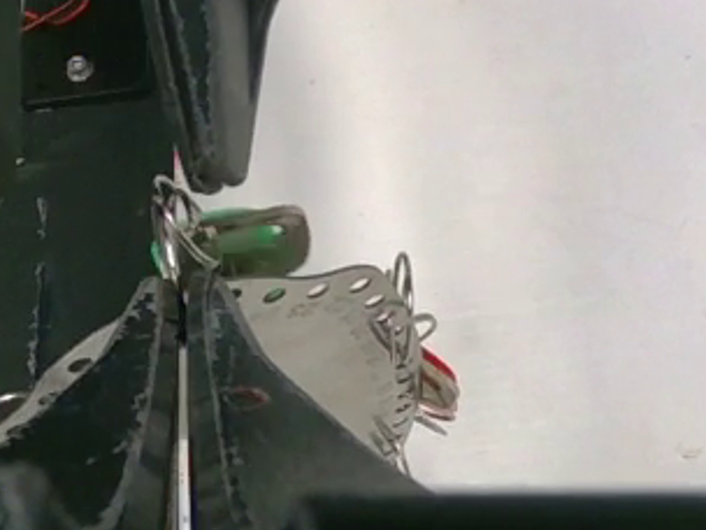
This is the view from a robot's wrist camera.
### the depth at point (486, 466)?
39.2 cm

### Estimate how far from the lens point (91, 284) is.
43.5 cm

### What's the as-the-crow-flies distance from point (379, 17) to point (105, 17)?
14.1 cm

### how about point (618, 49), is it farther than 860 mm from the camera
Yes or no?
no

